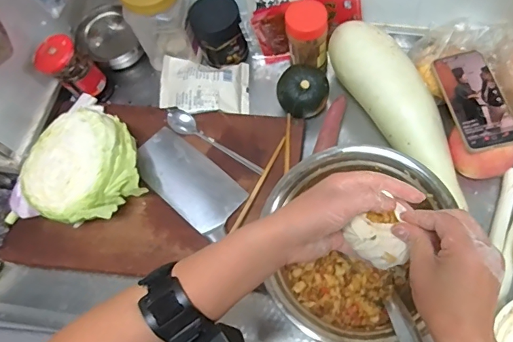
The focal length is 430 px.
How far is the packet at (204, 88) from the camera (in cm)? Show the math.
Opposite edges: (160, 82), (248, 90)
Actual size across the view ≈ 15.0 cm
Size in the image = √((248 − 160)² + (90 − 82)²) = 88 px
Depth = focal length × actual size / size in the image = 430 × 15.0 / 88 = 73.3 cm
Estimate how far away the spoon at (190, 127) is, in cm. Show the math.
Opposite edges: (166, 120), (263, 170)
Actual size across the view ≈ 16.7 cm
Size in the image = √((263 − 166)² + (170 − 120)²) = 109 px
Depth = focal length × actual size / size in the image = 430 × 16.7 / 109 = 65.9 cm
